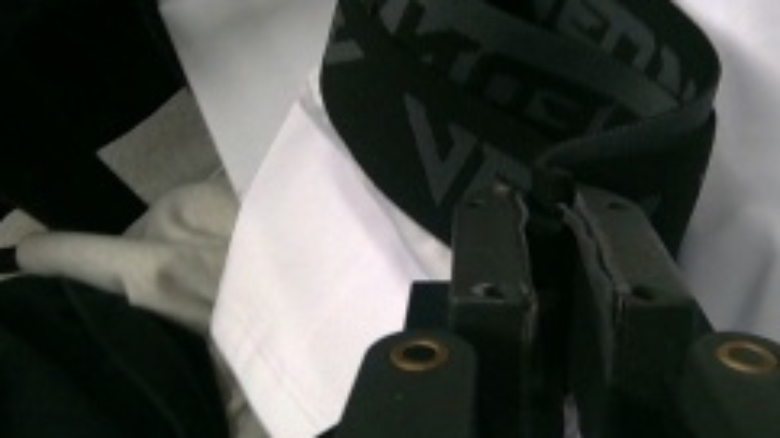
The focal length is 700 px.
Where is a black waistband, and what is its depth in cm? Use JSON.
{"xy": [520, 66], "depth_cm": 13.6}
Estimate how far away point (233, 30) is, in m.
0.32
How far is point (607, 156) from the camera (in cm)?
10.8
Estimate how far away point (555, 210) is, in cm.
9.9
